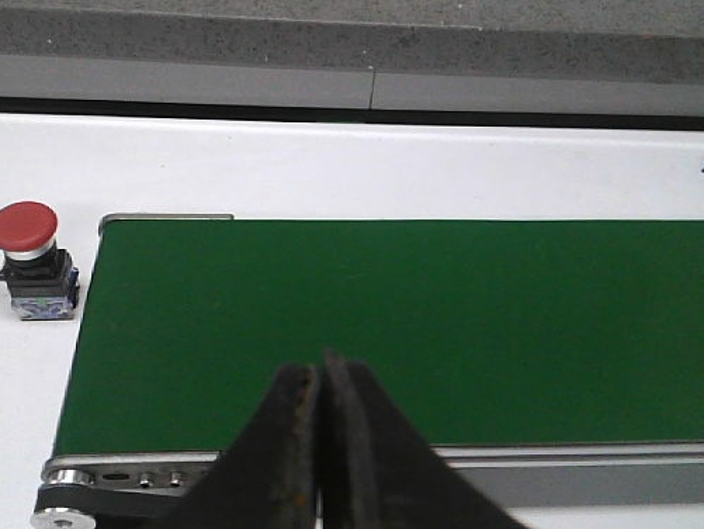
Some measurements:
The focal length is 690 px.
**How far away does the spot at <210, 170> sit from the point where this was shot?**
0.54 metres

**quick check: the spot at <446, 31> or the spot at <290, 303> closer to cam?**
The spot at <290, 303>

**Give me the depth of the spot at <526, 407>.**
0.35 metres

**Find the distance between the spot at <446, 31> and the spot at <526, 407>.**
0.31 metres

